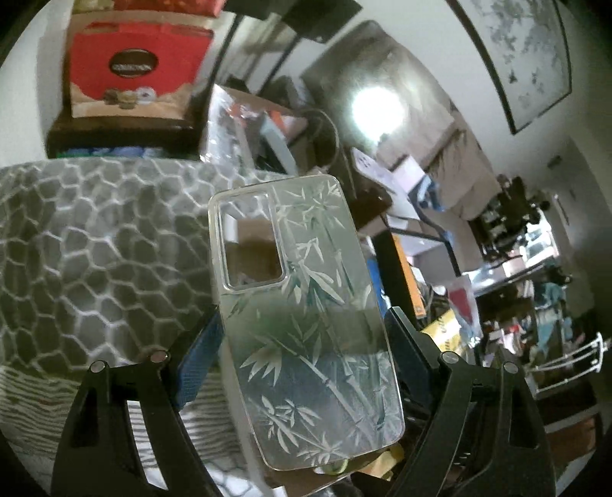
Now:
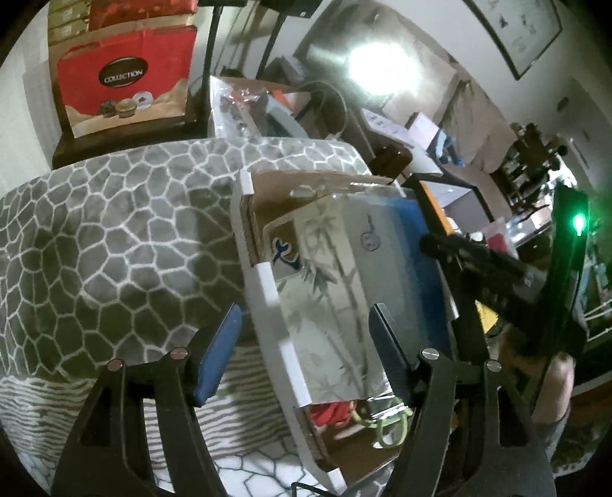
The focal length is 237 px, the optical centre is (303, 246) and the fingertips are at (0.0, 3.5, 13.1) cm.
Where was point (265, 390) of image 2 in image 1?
[222, 411]
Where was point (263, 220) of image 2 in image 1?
[241, 262]
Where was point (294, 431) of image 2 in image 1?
[245, 450]
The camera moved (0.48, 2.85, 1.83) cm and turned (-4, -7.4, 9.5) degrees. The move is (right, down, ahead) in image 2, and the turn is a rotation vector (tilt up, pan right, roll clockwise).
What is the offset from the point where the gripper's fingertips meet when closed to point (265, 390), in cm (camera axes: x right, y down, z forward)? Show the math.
Same point in image 1: (222, 411)
Lens distortion: too large to triangulate
Depth ≈ 16.5 cm
Right of the camera ≈ -3.1 cm
Down from the camera ≈ 11.7 cm
Offset = (right, down, depth) − fingertips = (-3.1, 11.7, 16.5) − (0.0, 3.5, 13.1) = (-3.1, 8.2, 3.4) cm
Between the fingers? no
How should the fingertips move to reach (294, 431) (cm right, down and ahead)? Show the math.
Same point in image 1: (245, 450)
Lens distortion: too large to triangulate
Depth ≈ 13.1 cm
Right of the camera ≈ -0.7 cm
Down from the camera ≈ 13.2 cm
Offset = (right, down, depth) − fingertips = (-0.7, 13.2, 13.1) − (0.0, 3.5, 13.1) = (-0.7, 9.7, 0.0) cm
Between the fingers? no
